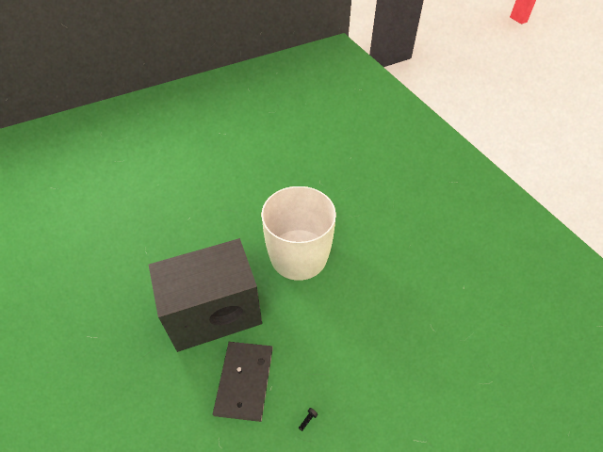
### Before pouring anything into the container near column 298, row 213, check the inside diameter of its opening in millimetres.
87

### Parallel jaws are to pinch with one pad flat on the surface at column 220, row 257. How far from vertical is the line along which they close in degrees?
0

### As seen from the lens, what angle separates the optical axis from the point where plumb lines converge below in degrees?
39

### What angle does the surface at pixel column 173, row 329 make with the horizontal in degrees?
90

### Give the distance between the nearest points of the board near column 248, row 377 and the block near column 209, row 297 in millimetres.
11

